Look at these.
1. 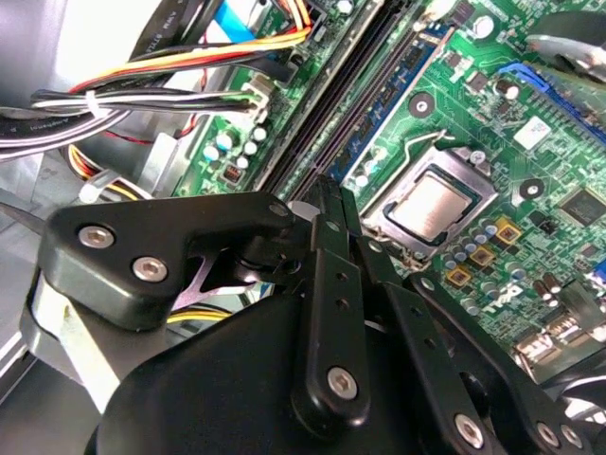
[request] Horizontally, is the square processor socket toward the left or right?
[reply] right
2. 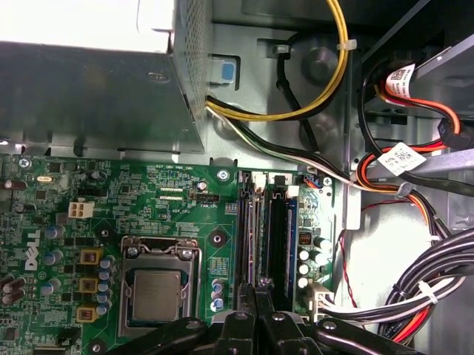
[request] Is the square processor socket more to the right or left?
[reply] left
